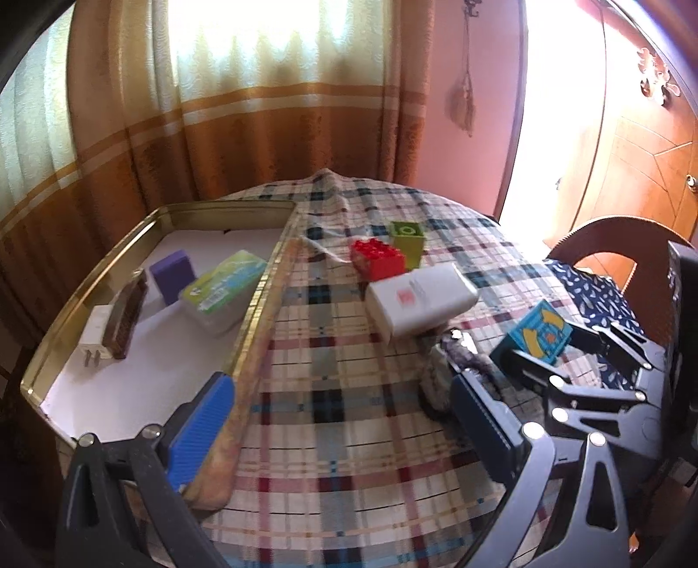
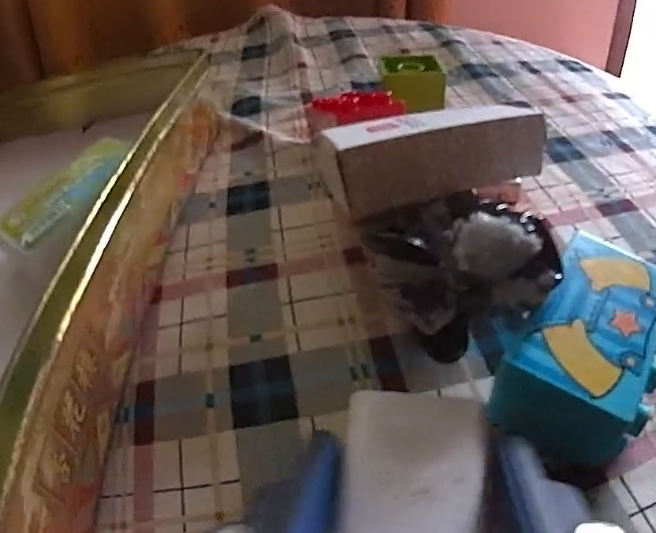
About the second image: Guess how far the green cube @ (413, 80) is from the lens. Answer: 22.3 centimeters.
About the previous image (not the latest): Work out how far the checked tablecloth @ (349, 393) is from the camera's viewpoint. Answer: 17.3 centimeters.
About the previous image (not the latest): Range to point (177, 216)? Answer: 28.9 centimeters.
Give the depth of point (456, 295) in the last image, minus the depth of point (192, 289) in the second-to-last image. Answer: -6.8 centimeters.
